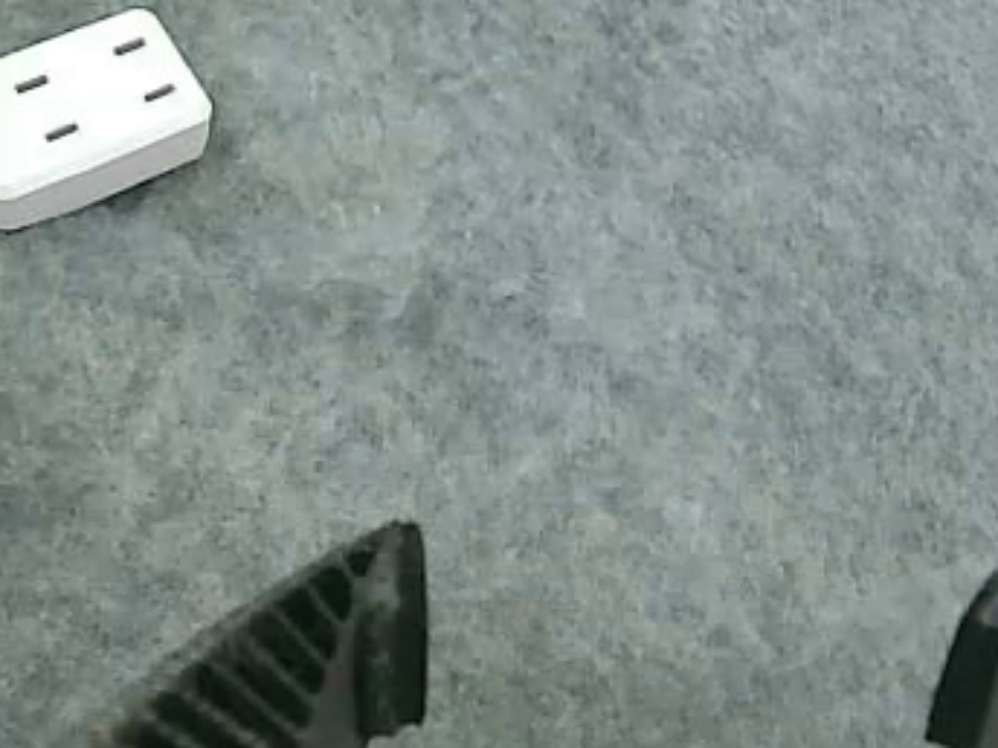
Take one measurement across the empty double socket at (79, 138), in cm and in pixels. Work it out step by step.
Actual span ≈ 3.3 cm
Opposite edges: (40, 41), (103, 197)
Span in the image = √((103 - 40)² + (197 - 41)²) = 168 px
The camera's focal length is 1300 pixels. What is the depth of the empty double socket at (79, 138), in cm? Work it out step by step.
Depth = focal length · actual span / span in the image = 1300 · 3.3 / 168 = 25.5 cm
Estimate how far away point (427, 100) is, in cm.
33.1
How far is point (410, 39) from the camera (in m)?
0.335
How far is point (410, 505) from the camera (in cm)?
29.0
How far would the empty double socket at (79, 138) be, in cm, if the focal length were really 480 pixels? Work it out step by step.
Depth = focal length · actual span / span in the image = 480 · 3.3 / 168 = 9.4 cm
